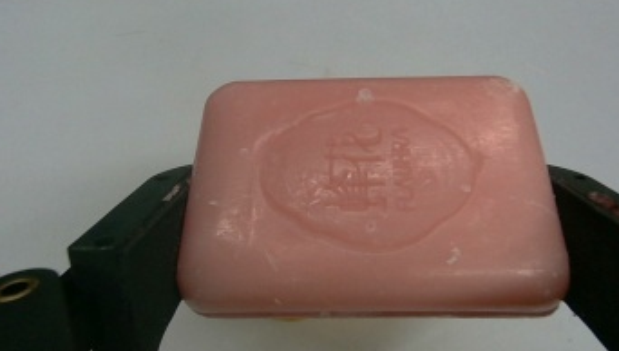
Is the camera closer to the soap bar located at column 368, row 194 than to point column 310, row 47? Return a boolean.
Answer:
true
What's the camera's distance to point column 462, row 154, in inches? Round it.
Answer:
3 in
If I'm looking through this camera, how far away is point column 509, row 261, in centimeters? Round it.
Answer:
7 cm
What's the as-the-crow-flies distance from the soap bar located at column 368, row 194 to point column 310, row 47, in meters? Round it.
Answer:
0.21 m
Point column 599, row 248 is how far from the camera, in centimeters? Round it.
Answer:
7 cm
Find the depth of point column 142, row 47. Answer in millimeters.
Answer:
255 mm
